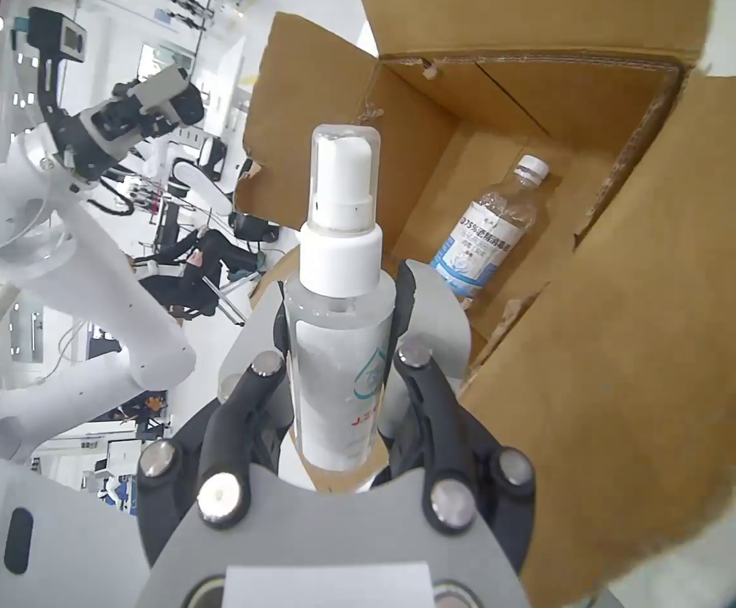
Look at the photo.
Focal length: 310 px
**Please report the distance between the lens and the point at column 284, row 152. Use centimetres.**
35.8 cm

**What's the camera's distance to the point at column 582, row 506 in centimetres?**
13.2 cm

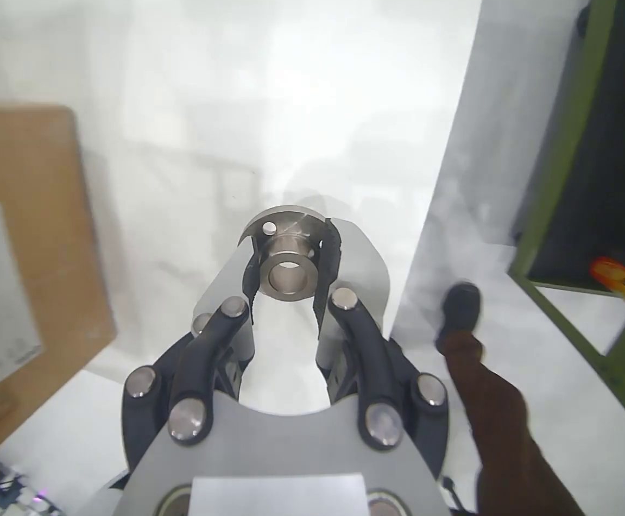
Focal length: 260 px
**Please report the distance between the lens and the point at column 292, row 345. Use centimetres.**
22.2 cm

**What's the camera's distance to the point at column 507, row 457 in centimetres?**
48.0 cm

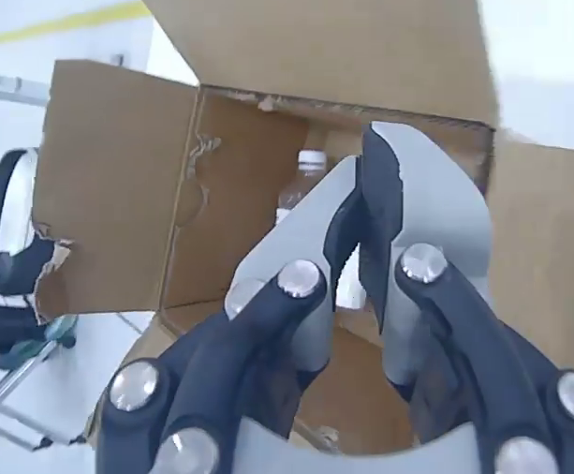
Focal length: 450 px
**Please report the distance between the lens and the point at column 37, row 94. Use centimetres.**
216.7 cm

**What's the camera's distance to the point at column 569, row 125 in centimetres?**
33.2 cm

